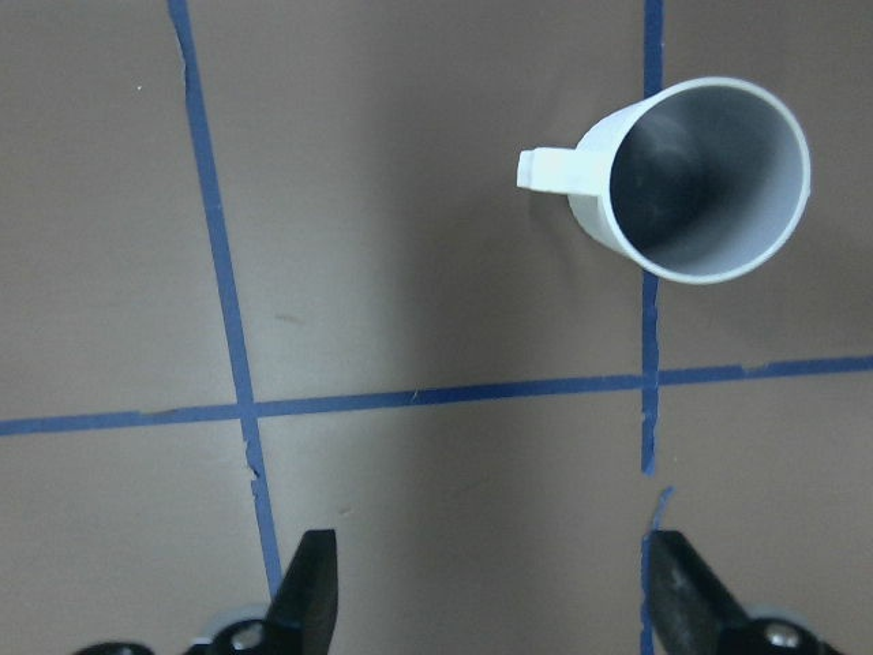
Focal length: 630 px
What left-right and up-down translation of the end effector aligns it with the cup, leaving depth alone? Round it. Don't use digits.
right twelve centimetres, then up twelve centimetres
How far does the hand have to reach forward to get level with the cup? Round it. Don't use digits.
twenty centimetres
